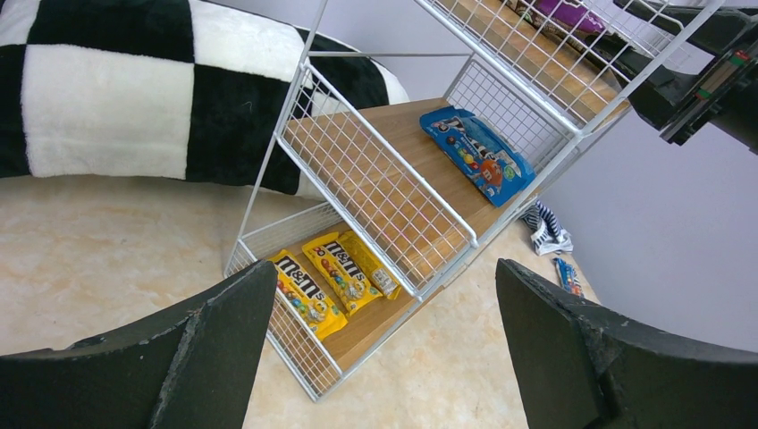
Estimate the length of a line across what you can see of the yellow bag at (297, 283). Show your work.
Actual size ≈ 13.1 cm
Endpoints: (275, 255), (334, 331)
Apparent size = √((334 - 275)² + (331 - 255)²) = 96 px
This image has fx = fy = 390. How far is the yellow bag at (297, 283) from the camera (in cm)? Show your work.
Depth = focal length × actual size / apparent size = 390 × 13.1 / 96 = 53.2 cm
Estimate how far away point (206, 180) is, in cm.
51.1
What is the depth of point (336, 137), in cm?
35.9
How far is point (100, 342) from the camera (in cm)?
7.2
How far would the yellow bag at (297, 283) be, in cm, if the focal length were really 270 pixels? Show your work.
Depth = focal length × actual size / apparent size = 270 × 13.1 / 96 = 36.8 cm
